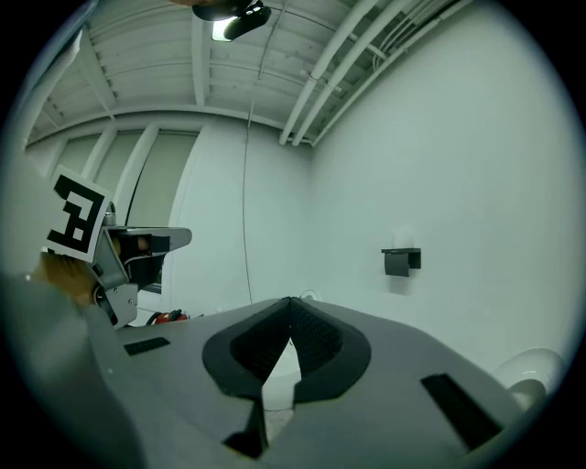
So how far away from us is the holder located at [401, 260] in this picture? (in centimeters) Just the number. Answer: 52.5
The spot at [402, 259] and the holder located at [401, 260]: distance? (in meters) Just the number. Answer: 0.006
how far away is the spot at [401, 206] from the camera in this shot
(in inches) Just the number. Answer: 25.7
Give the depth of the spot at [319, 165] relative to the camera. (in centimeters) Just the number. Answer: 156.3
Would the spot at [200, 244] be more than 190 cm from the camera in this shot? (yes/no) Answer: No
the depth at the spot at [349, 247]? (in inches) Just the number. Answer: 39.7
